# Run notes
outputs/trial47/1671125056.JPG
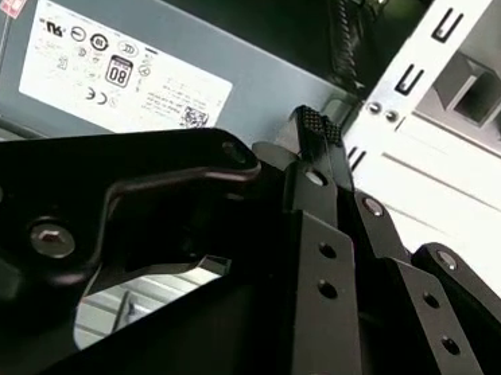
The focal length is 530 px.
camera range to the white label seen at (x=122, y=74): 21 centimeters.
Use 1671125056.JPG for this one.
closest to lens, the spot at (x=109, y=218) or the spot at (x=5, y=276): The spot at (x=5, y=276).
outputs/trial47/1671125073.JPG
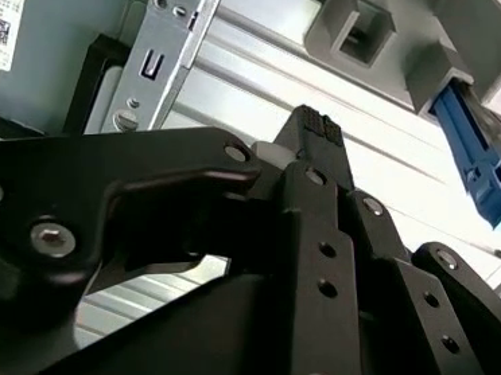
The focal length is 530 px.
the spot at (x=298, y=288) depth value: 8 centimeters.
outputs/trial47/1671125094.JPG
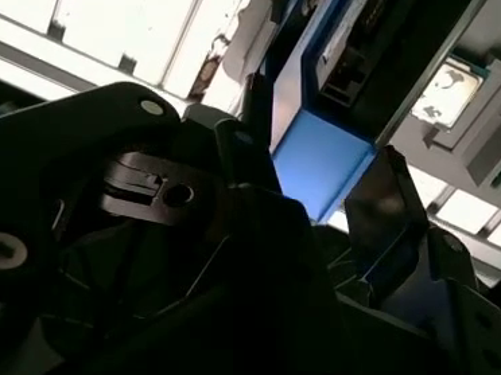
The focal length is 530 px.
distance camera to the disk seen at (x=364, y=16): 12 centimeters.
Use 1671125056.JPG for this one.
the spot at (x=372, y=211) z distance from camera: 13 centimeters.
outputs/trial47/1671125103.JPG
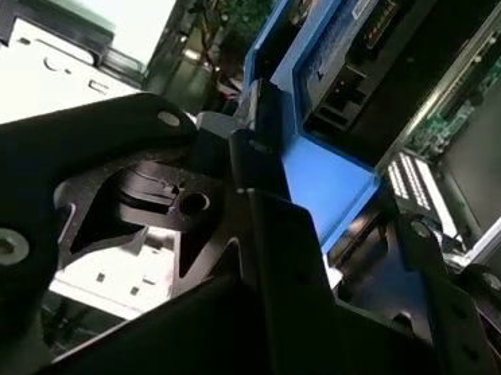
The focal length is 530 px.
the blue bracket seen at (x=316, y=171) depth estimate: 13 centimeters.
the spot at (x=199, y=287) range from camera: 8 centimeters.
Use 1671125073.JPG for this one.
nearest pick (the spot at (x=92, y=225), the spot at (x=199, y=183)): The spot at (x=92, y=225).
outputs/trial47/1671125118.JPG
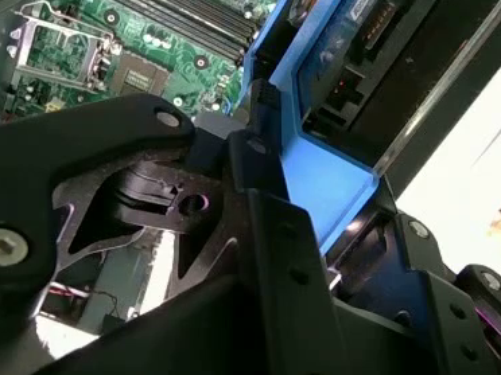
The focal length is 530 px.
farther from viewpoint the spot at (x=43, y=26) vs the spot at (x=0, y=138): The spot at (x=43, y=26).
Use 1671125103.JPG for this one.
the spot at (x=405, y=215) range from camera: 13 centimeters.
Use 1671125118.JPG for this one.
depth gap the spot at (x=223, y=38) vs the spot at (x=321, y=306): 33 centimeters.
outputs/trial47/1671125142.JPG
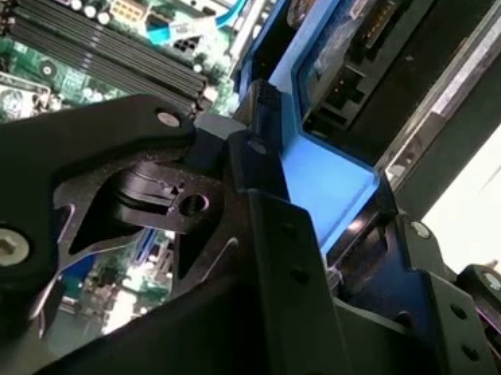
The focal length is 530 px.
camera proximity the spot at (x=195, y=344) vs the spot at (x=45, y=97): The spot at (x=195, y=344).
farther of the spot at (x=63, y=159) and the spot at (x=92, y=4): The spot at (x=92, y=4).
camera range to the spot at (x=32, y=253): 7 centimeters.
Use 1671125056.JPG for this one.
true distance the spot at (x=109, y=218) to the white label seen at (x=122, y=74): 13 centimeters.
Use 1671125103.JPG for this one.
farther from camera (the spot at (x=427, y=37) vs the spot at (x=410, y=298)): The spot at (x=427, y=37).
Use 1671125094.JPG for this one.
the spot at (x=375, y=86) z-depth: 12 centimeters.
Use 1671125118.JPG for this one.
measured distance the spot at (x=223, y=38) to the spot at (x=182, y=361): 36 centimeters.
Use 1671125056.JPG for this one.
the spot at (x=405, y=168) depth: 40 centimeters.
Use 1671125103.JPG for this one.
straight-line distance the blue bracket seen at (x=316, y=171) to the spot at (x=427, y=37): 4 centimeters.
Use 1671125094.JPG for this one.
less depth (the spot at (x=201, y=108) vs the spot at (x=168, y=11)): The spot at (x=201, y=108).
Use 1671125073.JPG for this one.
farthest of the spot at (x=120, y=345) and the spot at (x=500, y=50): The spot at (x=500, y=50).
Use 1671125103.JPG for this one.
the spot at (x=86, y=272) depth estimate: 59 centimeters.
